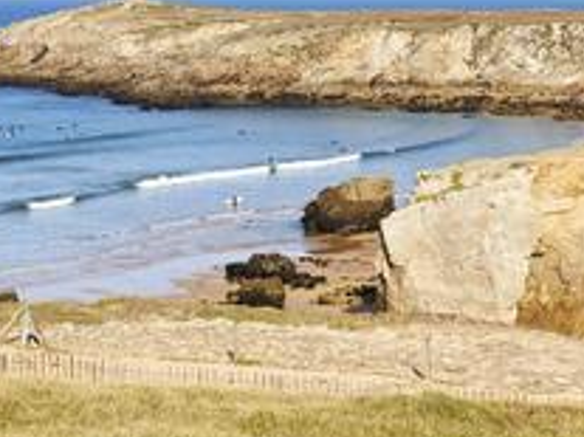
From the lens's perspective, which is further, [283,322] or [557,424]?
[283,322]

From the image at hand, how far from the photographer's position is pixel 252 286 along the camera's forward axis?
47.7 m

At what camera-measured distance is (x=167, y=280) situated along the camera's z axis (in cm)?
5179

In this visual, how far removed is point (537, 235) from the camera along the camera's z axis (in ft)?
137

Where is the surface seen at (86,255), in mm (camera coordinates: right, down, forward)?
(-8083, 1429, 56312)

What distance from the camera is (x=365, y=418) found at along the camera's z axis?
23.0 m

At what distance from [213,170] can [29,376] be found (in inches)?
2147

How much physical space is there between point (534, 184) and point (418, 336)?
11242mm

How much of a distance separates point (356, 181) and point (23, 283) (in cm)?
1712

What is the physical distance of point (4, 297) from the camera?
44.7m

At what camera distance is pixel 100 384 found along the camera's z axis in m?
25.0

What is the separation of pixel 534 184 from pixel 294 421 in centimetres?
2069

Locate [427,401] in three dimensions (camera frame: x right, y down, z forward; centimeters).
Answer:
(225, 304, 2409)

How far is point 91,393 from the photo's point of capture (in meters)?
23.9

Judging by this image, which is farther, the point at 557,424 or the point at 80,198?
the point at 80,198

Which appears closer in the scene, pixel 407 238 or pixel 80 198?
pixel 407 238

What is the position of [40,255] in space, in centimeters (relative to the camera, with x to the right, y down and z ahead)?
(-982, 143, 5611)

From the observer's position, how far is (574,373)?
28.1 meters

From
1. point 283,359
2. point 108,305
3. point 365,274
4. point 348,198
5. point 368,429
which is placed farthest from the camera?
point 348,198

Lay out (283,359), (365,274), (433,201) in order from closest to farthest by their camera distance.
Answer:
(283,359)
(433,201)
(365,274)

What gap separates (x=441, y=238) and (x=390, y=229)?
59.8 inches

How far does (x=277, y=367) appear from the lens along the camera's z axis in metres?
27.8

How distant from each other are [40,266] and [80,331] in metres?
23.0
